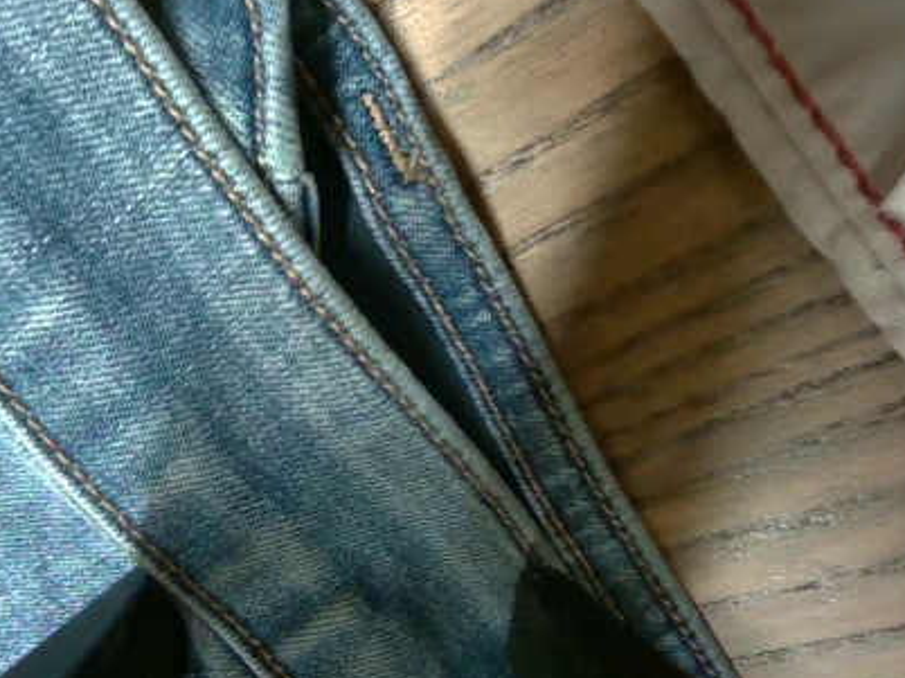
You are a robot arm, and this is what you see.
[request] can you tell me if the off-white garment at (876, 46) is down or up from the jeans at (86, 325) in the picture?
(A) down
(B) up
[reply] B
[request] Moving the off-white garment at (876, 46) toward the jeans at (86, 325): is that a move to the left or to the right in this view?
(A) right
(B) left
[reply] B
